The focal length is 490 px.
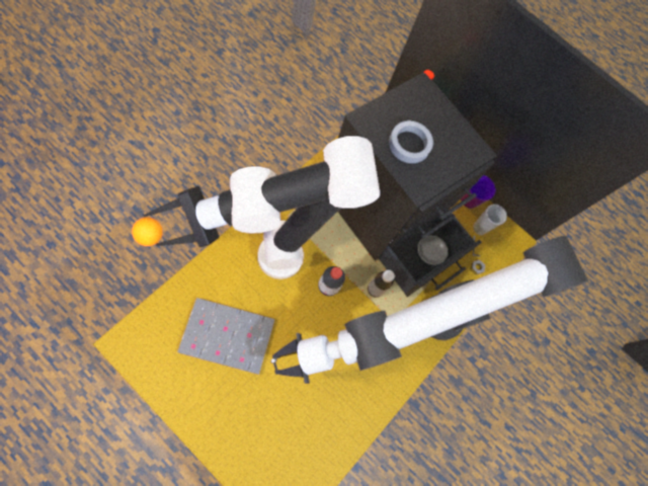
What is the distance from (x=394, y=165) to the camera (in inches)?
45.78

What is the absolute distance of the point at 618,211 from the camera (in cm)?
254.8

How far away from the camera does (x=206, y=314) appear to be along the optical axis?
4.474 feet

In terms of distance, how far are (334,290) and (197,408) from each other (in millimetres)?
483

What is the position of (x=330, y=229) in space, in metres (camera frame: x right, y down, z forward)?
(0.021, -0.043, 1.526)

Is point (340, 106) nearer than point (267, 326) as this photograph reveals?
No

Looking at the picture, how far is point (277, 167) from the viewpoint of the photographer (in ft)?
7.68

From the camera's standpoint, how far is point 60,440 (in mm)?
1817

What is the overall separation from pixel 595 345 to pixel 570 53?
1.59 metres

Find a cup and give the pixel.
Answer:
[486,224]

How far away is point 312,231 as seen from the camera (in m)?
1.18

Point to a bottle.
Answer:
(331, 280)

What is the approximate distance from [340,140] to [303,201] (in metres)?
0.15

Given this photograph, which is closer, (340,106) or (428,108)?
(428,108)

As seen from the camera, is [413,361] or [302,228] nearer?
[302,228]

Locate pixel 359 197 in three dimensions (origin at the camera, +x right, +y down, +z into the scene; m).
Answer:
(0.072, -0.091, 0.985)

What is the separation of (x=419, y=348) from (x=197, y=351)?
0.63 metres

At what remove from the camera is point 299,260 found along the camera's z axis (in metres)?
1.33

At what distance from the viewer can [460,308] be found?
108.4cm
